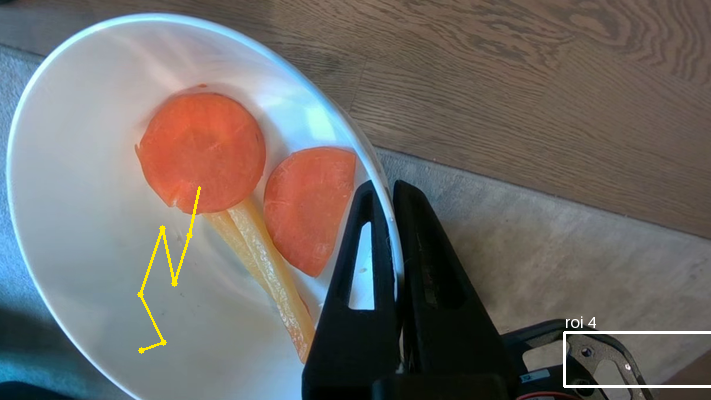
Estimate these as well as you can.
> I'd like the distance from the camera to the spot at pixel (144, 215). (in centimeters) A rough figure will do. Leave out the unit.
14
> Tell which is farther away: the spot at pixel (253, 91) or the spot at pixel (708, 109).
spot at pixel (708, 109)
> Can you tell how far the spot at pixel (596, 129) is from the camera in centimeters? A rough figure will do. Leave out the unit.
67
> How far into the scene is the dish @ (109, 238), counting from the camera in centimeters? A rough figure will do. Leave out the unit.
13
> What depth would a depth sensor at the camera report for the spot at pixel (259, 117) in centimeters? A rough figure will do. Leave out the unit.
13
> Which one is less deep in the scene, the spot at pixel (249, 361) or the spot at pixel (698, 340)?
spot at pixel (249, 361)
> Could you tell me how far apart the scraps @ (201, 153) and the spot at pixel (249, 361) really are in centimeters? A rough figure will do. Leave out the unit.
8
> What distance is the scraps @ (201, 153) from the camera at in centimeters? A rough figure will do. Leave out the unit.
13
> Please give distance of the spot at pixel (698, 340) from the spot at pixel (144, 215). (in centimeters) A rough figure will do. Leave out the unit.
152
